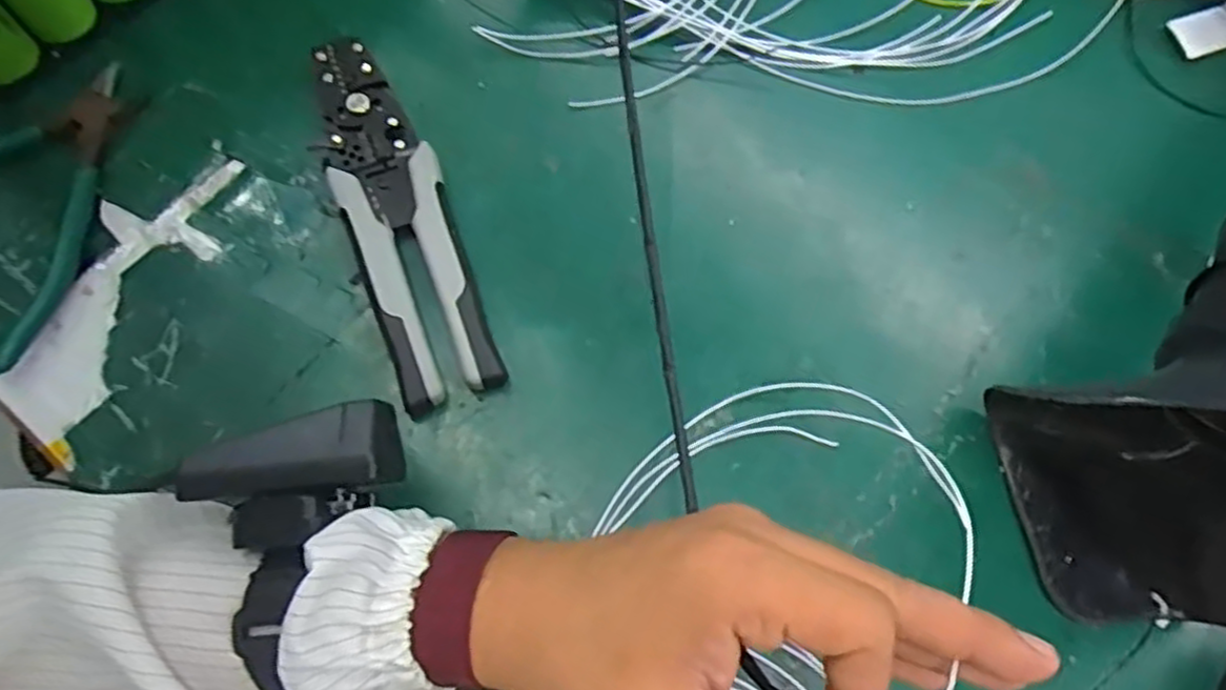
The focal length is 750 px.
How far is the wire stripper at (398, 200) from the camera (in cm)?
36.2
